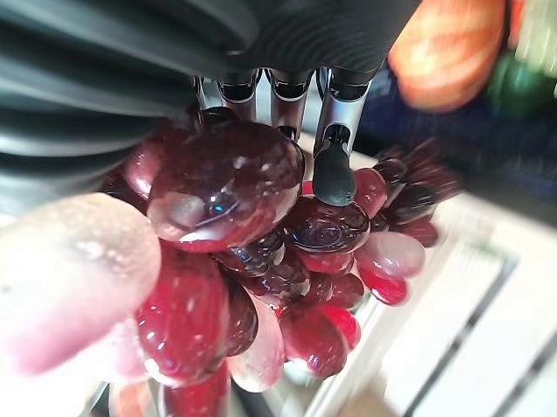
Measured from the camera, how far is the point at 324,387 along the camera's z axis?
0.383 metres

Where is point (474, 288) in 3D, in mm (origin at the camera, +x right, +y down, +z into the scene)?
(267, 111, 389)

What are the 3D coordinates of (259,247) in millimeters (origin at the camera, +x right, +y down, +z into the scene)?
(-6, 12, 80)

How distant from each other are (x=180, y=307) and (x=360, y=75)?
8.8 cm

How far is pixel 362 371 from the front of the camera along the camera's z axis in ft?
1.398

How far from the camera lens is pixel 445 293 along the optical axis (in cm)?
40.9

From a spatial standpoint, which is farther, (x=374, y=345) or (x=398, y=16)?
(x=374, y=345)

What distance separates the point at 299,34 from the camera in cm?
6.6

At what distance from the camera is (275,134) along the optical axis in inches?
3.06

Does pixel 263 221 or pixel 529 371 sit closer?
pixel 263 221

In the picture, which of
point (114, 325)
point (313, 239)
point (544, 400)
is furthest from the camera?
point (544, 400)

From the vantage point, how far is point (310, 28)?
0.065m

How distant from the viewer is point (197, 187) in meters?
0.064

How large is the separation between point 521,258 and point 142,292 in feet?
1.489

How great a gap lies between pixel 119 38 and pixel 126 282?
1.83 inches

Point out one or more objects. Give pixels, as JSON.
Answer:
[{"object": "red grapes", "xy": [260, 262]}]

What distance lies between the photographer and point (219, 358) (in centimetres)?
7.2
